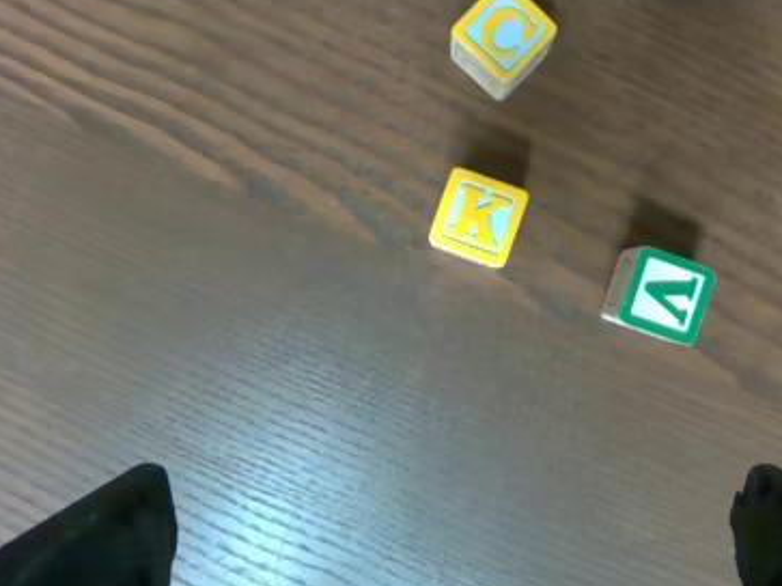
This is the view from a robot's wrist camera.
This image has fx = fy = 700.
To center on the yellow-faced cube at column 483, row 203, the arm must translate right.
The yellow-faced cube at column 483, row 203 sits 260 millimeters from the camera.
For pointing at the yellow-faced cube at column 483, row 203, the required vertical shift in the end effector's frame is down.
